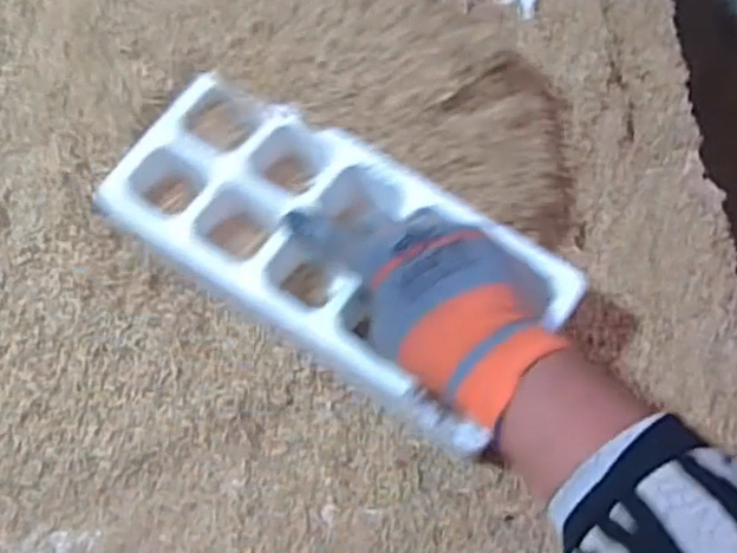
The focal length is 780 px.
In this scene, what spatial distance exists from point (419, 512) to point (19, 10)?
0.480 meters

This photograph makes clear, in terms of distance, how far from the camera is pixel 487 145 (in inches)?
20.59

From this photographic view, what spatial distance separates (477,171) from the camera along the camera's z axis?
20.38 inches

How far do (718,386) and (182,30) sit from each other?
447 mm

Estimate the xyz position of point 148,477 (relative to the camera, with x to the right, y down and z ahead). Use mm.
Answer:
(-145, 133, 513)

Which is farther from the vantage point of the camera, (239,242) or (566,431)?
(239,242)

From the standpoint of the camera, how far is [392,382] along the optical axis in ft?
1.500

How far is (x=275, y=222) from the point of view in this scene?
1.626 feet

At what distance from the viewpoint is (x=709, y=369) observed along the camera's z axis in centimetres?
54.9

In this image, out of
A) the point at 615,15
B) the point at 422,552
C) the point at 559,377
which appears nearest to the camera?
the point at 559,377

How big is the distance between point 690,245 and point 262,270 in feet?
1.050

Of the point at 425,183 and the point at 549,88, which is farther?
the point at 549,88

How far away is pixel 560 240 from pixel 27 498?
16.16 inches

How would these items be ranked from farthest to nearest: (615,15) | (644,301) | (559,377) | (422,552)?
(615,15)
(644,301)
(422,552)
(559,377)

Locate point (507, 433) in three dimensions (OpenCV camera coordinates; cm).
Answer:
(6.9, 7.8, 38.6)

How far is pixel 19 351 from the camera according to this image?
1.773ft

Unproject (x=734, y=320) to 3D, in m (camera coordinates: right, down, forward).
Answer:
(0.264, 0.032, 0.562)

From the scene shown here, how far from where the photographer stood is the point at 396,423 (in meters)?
0.532

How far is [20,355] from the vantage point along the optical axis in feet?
1.770

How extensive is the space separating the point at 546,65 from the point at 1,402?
474mm

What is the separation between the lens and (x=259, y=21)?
0.519 metres

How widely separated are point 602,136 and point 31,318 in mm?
449

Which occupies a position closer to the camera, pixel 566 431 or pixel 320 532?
pixel 566 431
